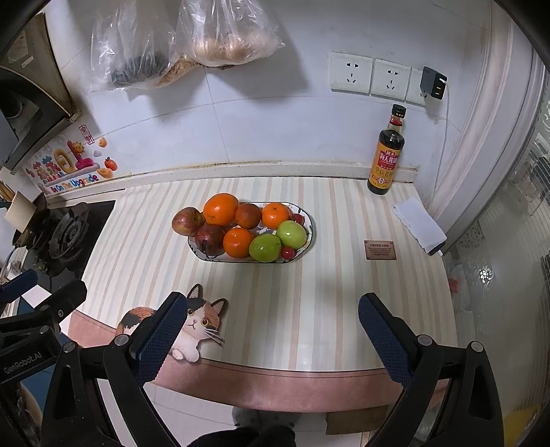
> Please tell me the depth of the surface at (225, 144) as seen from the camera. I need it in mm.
531 mm
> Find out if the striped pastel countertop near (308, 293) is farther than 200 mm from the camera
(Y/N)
Y
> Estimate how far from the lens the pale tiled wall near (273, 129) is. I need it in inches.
19.2 in
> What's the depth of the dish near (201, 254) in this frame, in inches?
17.2 in
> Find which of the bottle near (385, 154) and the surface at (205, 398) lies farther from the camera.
the bottle near (385, 154)
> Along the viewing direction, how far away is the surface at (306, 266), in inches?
16.9 in
